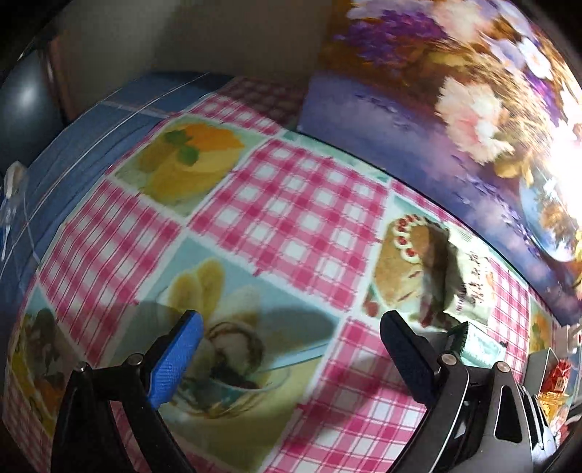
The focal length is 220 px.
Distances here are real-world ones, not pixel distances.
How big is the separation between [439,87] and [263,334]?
0.235 meters

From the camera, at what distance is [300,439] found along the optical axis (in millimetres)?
95

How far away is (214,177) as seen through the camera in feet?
0.558

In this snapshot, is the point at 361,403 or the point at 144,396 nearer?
the point at 144,396

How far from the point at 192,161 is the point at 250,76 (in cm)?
22.5

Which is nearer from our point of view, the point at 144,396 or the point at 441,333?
the point at 144,396

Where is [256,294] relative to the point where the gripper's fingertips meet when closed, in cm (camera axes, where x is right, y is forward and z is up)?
(-2.0, 0.2, 0.8)

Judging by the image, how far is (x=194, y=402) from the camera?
0.098m

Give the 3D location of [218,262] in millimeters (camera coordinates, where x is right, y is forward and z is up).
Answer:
(-46, 138, -8)

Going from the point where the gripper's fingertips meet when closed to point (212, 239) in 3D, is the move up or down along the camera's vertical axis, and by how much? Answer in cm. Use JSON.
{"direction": "up", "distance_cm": 4.2}

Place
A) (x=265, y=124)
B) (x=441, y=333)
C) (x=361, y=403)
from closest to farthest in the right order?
1. (x=361, y=403)
2. (x=441, y=333)
3. (x=265, y=124)

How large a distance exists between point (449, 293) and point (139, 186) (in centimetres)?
26.9

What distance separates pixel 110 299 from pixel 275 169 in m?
0.166

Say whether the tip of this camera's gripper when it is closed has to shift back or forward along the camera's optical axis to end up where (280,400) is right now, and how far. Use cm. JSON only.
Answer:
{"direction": "back", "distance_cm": 2.5}

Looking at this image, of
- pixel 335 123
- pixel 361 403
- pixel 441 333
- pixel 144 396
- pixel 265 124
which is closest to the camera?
pixel 144 396

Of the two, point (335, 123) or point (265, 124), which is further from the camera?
point (265, 124)

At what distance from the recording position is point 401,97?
14.3cm

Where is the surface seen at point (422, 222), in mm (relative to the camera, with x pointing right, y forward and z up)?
(118, 173, 24)

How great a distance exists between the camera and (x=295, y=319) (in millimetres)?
128

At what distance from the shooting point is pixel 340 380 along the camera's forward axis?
11.4 cm

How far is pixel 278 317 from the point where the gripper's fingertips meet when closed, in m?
0.009

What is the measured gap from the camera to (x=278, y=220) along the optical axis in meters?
0.157

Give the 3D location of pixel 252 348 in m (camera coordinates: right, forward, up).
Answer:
(-0.021, 0.118, -0.056)

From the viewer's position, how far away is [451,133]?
0.140 m

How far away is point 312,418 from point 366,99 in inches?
9.69

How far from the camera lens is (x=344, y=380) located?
0.373ft

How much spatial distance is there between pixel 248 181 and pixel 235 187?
0.039ft
